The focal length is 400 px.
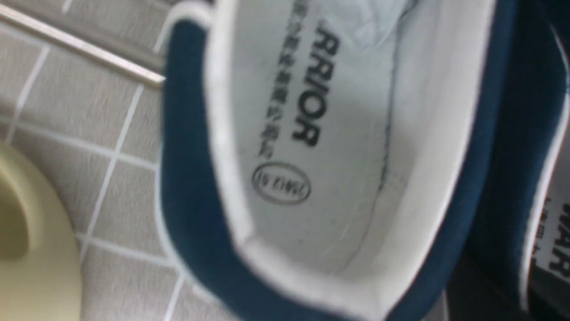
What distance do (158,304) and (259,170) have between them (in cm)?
11.2

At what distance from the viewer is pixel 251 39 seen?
0.371ft

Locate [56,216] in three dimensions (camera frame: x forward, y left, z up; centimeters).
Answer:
(17.5, 10.2, -2.1)

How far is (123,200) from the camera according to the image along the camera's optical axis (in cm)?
19.0

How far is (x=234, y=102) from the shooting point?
0.111m

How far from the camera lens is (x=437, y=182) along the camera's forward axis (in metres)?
0.077

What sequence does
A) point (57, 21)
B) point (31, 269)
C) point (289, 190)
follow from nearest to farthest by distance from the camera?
point (289, 190) → point (31, 269) → point (57, 21)

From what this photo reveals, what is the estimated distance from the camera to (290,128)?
4.52 inches

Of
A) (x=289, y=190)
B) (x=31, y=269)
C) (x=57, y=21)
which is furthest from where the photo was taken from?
(x=57, y=21)

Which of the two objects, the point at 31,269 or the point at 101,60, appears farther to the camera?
the point at 101,60

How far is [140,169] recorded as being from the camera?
0.193 m

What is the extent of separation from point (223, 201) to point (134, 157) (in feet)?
0.485

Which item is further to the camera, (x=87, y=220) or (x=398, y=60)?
(x=87, y=220)

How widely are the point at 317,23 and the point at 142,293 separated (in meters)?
0.142

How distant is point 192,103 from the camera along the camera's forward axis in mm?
65

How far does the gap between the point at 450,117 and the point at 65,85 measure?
0.594 ft

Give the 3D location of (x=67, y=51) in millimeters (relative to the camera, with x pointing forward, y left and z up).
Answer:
(196, 109, 56)

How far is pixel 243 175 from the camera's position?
0.359ft

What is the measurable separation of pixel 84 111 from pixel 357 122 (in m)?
0.140

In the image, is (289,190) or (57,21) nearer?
(289,190)

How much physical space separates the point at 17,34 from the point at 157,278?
0.134m

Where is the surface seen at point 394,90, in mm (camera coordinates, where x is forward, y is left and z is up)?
(120, -30, 23)

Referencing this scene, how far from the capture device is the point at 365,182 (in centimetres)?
11.5
